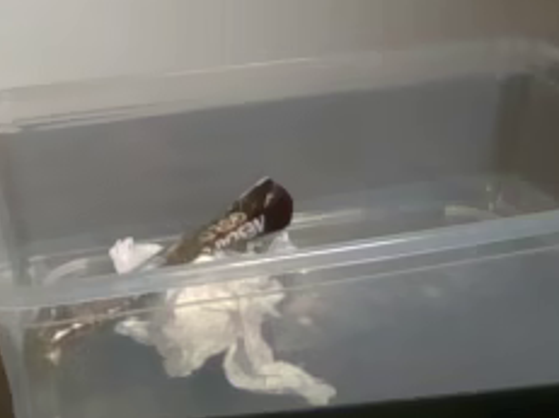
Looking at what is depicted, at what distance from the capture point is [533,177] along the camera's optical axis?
49.8cm

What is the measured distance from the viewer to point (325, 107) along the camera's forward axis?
0.466m

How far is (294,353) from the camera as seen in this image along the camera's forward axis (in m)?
0.308

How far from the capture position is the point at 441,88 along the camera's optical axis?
19.11 inches

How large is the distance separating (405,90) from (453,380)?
0.629 ft

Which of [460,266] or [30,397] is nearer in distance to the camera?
[30,397]

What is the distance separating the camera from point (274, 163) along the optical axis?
1.547 ft

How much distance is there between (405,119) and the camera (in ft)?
1.605

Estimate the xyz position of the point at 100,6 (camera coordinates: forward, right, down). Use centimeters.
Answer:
(57.4, -13.5, -15.3)

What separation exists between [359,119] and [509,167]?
0.106 metres

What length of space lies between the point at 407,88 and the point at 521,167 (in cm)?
8.9

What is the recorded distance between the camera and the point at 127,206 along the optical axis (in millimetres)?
447

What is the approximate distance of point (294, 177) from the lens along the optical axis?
1.584 ft

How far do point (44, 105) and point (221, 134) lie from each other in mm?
102

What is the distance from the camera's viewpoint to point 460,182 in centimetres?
52.2

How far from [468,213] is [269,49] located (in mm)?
223

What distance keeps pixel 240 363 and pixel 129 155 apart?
169 mm

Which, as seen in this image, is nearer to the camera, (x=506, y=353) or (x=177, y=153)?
(x=506, y=353)

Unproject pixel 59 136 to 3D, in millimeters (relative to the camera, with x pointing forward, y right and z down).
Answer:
(405, -117, -39)

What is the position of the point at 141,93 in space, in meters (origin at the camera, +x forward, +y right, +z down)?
(0.424, -0.076, -0.064)

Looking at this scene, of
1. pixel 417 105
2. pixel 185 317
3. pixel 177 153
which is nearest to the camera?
pixel 185 317

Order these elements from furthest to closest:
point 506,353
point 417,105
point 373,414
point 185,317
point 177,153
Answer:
point 417,105
point 177,153
point 506,353
point 373,414
point 185,317

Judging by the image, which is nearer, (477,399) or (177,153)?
(477,399)
